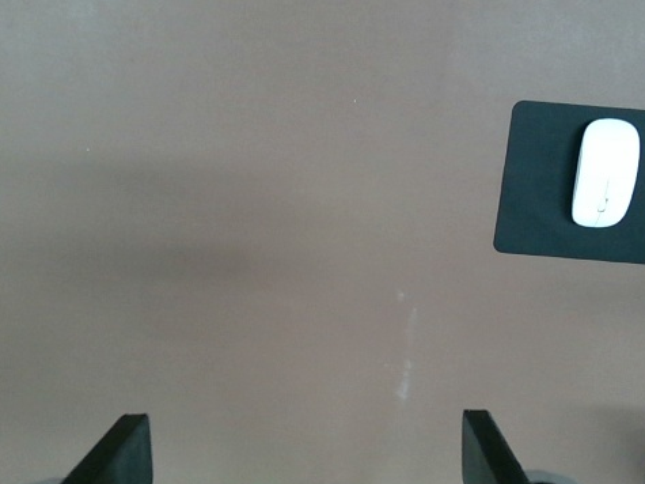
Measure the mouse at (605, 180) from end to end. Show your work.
True size ≈ 11.0 cm
Edges: (599, 227), (614, 119)
Apparent size = √((614 − 599)² + (227 − 119)²) = 109 px
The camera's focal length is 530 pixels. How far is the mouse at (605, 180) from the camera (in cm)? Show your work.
Distance = focal length × true size ÷ apparent size = 530 × 11.0 ÷ 109 = 53.5 cm
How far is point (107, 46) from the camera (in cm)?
53.7
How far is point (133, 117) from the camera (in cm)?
55.4
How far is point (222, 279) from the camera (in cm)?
59.5
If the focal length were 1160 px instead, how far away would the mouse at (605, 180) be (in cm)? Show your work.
Distance = focal length × true size ÷ apparent size = 1160 × 11.0 ÷ 109 = 117.1 cm
